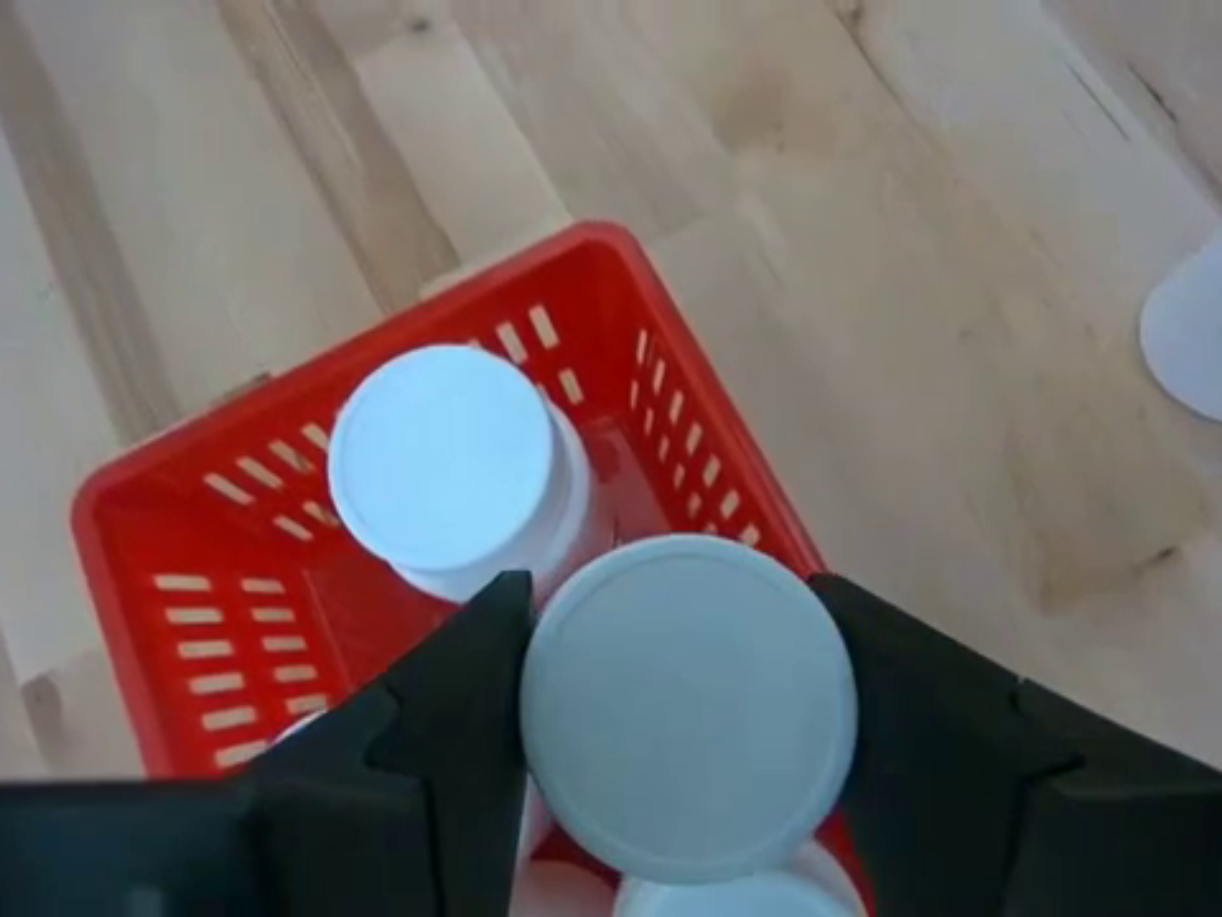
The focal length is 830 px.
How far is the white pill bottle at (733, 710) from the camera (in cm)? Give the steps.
Actual size: about 3.5 cm
Edge pixels: (520, 710), (856, 710)
Size in the image = 856 - 520 = 336 px
Distance = focal length * actual size / size in the image = 830 * 3.5 / 336 = 8.6 cm
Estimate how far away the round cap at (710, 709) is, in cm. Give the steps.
Actual size: about 3.5 cm
Edge pixels: (520, 709), (856, 709)
Size in the image = 856 - 520 = 336 px
Distance = focal length * actual size / size in the image = 830 * 3.5 / 336 = 8.6 cm
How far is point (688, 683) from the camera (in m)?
0.087
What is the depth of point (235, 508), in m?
0.164
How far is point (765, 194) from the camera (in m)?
0.200
